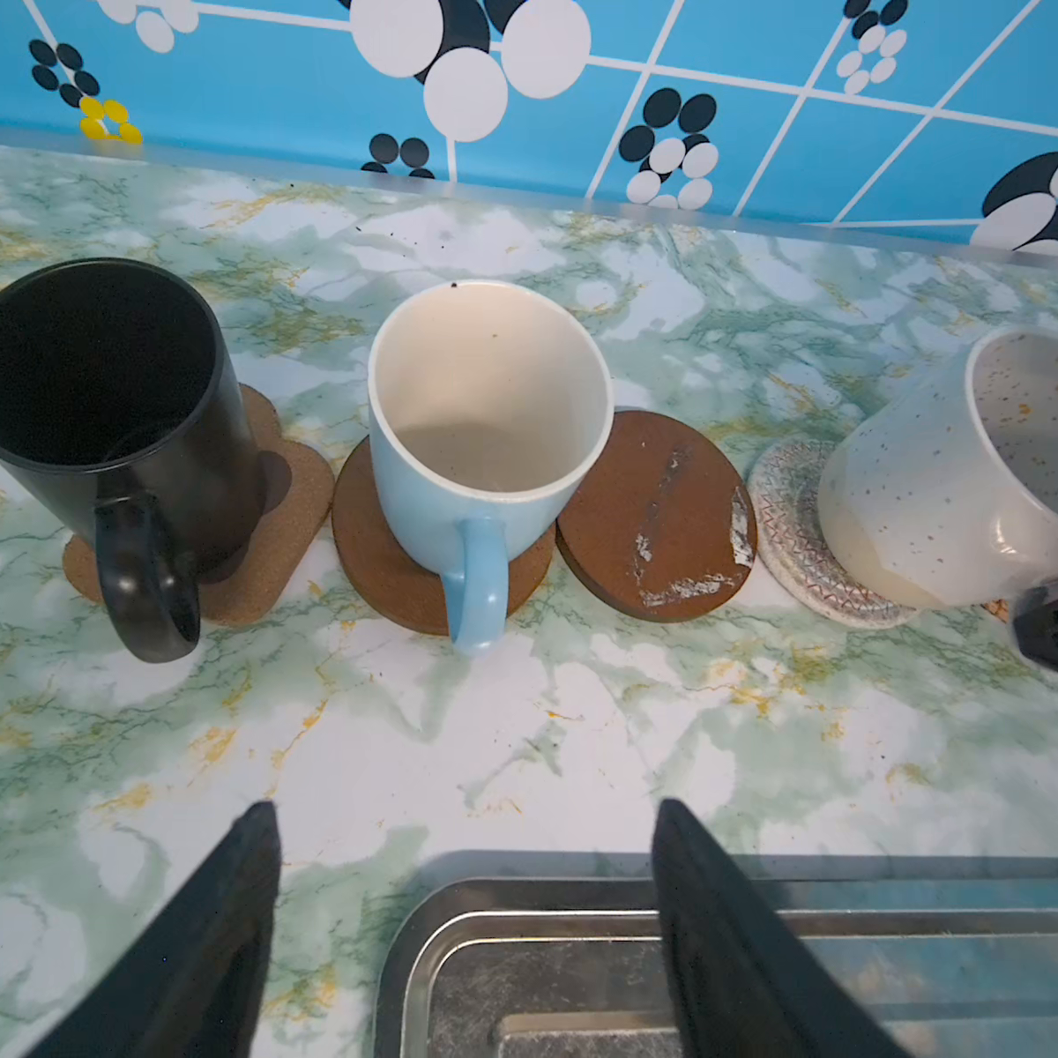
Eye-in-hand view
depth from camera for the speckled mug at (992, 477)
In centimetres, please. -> about 20.9 cm
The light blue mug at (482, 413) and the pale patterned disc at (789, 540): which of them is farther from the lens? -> the pale patterned disc
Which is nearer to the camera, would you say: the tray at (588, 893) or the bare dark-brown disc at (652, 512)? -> the tray
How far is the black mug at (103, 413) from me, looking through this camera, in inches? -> about 9.8 in
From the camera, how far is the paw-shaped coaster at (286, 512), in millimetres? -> about 284 mm
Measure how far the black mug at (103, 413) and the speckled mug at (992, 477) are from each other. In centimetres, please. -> about 34.2 cm
